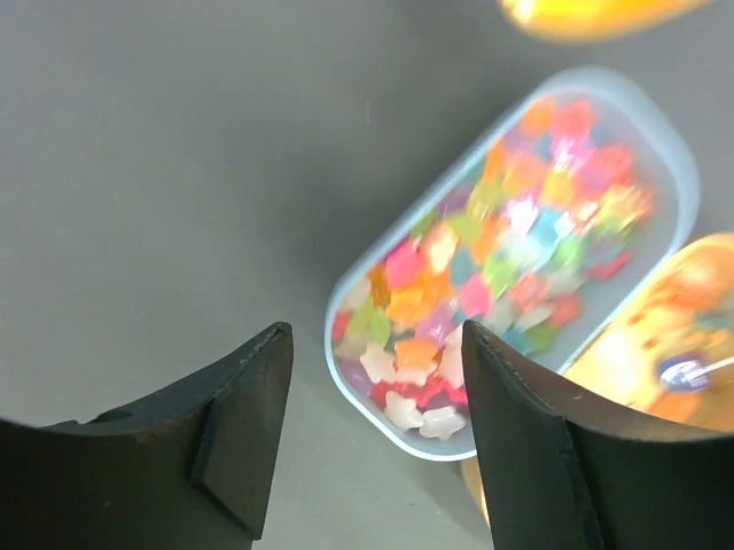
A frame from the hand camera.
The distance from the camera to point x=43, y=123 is 20.8 centimetres.
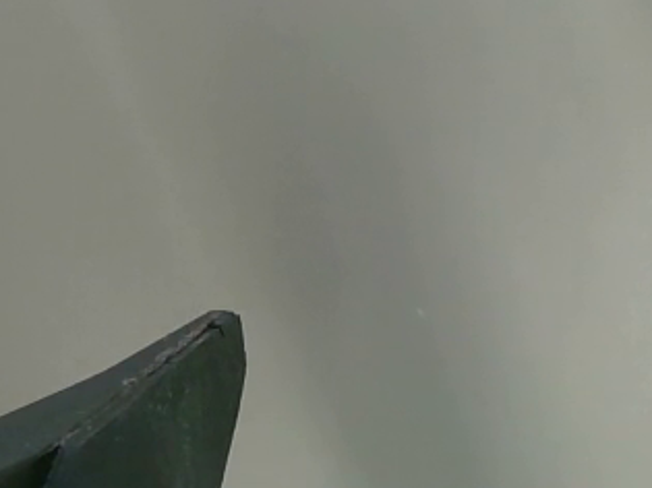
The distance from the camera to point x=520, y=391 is 36.2 centimetres.
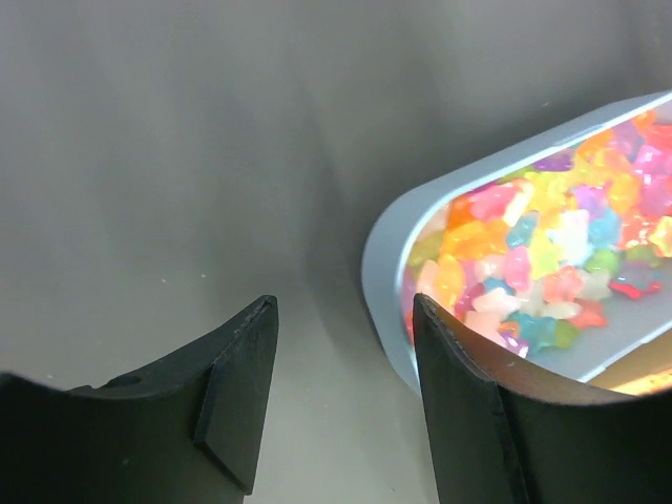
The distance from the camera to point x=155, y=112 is 14.6 centimetres.
